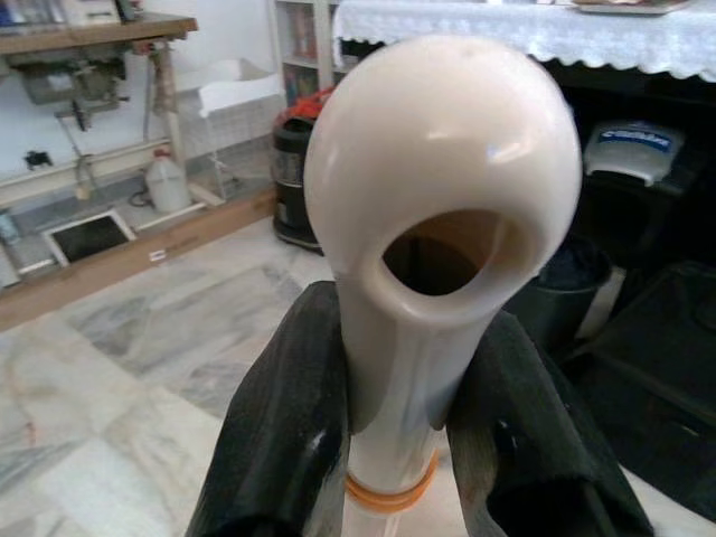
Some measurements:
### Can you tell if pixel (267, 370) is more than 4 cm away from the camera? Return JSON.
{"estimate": true}

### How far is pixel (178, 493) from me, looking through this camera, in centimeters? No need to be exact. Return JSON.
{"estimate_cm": 85}

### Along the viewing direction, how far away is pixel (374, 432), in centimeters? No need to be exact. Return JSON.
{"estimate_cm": 8}

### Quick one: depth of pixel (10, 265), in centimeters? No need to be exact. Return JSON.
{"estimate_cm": 133}

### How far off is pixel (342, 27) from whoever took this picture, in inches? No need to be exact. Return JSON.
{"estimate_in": 54}

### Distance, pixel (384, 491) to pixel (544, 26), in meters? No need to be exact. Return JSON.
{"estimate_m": 1.18}

